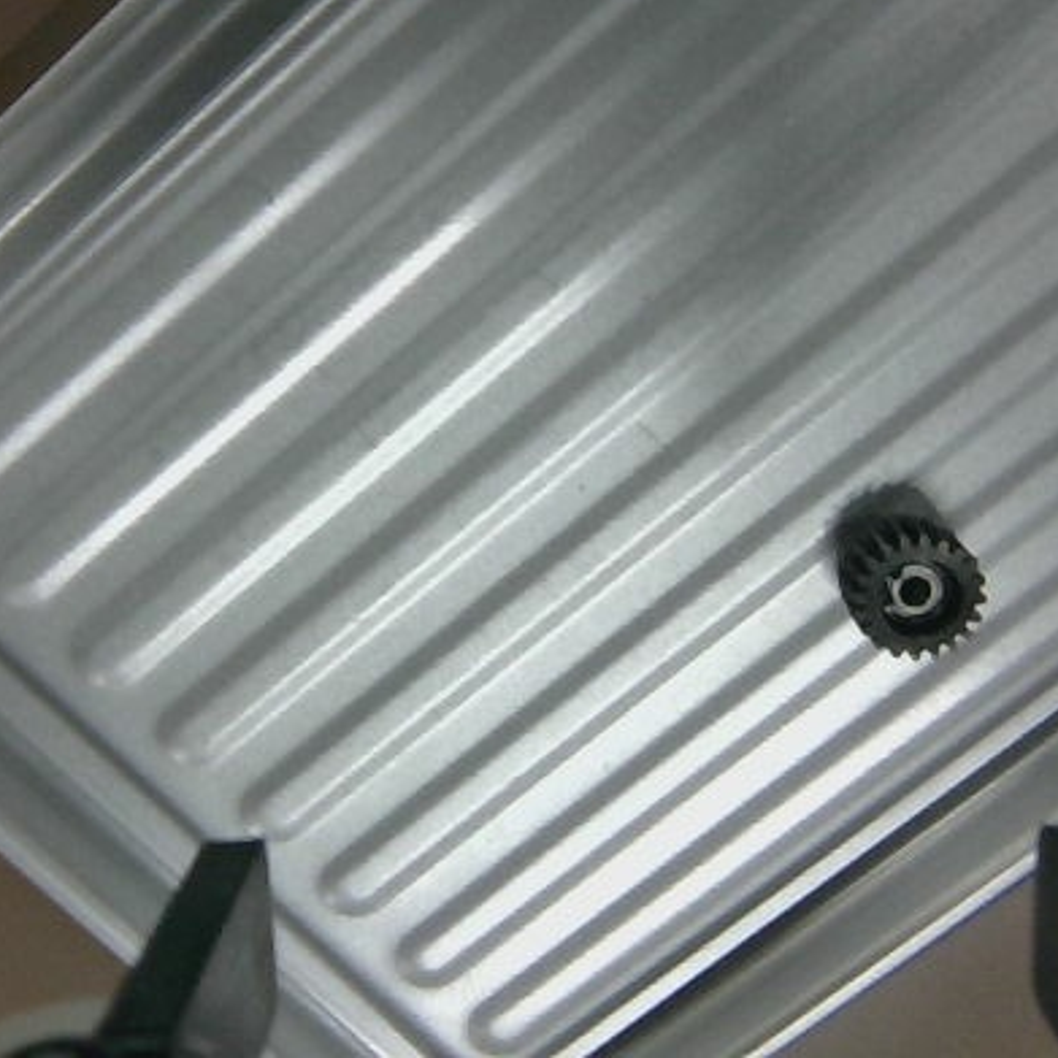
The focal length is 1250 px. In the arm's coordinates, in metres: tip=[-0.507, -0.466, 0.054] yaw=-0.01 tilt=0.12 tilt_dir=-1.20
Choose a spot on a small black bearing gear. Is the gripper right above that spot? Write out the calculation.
Small black bearing gear: pixel (910, 577)
Spot straight below the gripper: (609, 691)
Offset right in the picture ≈ 0.048 m
Offset up in the picture ≈ 0.021 m
Picture right, in the arm's axes = (cos(yaw), sin(yaw)) = (cos(-0.01), sin(-0.01)) = (1.000, -0.010)
Picture up, in the arm's axes = (-sin(yaw), cos(yaw)) = (0.010, 1.000)
Move = offset right × picture right + offset up × picture up = 0.048 × (1.000, -0.010) + 0.021 × (0.010, 1.000) = (0.048, 0.021) m
Goal = tip + move = (-0.507, -0.466) + (0.048, 0.021) = (-0.459, -0.445) m
Distance to move = √(0.048² + 0.021²) = 0.052 m
Lined up (within 0.02 m)? 0.052 ≥ 0.02, so no
